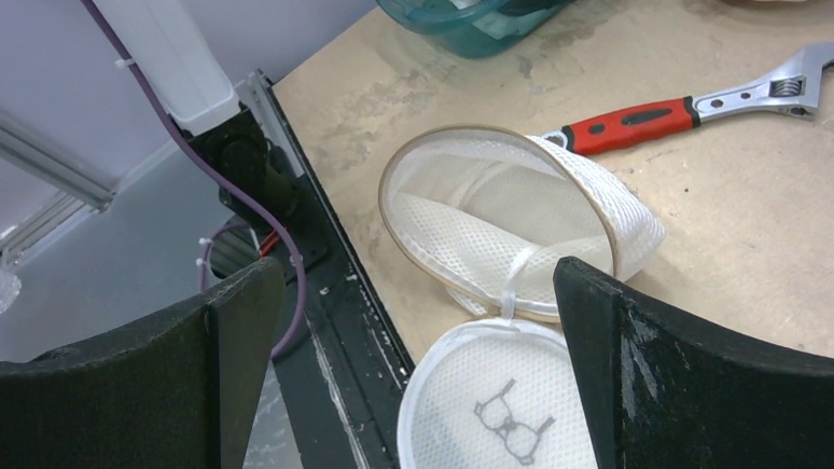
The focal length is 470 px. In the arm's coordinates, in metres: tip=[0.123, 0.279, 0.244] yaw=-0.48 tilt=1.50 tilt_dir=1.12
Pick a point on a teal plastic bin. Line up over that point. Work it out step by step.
Teal plastic bin: at (480, 29)
Going straight down, the gripper lands at: (557, 410)
Gap right in the picture: about -0.011 m
Gap up in the picture: about 0.373 m
Picture right, in the arm's axes = (cos(yaw), sin(yaw)) = (cos(-0.48), sin(-0.48)) = (0.887, -0.462)
Picture up, in the arm's axes = (-sin(yaw), cos(yaw)) = (0.462, 0.887)
Move = gap right * picture right + gap up * picture up = -0.011 * (0.887, -0.462) + 0.373 * (0.462, 0.887) = (0.163, 0.336) m
New position = tip + move = (0.123, 0.279) + (0.163, 0.336) = (0.286, 0.615) m
Distance to move = sqrt(0.163^2 + 0.336^2) = 0.373 m
Lined up already (within 0.02 m)? 0.373 >= 0.02, so no
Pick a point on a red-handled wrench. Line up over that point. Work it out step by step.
Red-handled wrench: at (784, 92)
Going straight down, the gripper lands at: (557, 410)
Gap right in the picture: about 0.214 m
Gap up in the picture: about 0.213 m
Picture right, in the arm's axes = (cos(yaw), sin(yaw)) = (cos(-0.48), sin(-0.48)) = (0.887, -0.462)
Picture up, in the arm's axes = (-sin(yaw), cos(yaw)) = (0.462, 0.887)
Move = gap right * picture right + gap up * picture up = 0.214 * (0.887, -0.462) + 0.213 * (0.462, 0.887) = (0.288, 0.090) m
New position = tip + move = (0.123, 0.279) + (0.288, 0.090) = (0.411, 0.369) m
Distance to move = sqrt(0.288^2 + 0.090^2) = 0.302 m
Lined up already (within 0.02 m)? 0.302 >= 0.02, so no
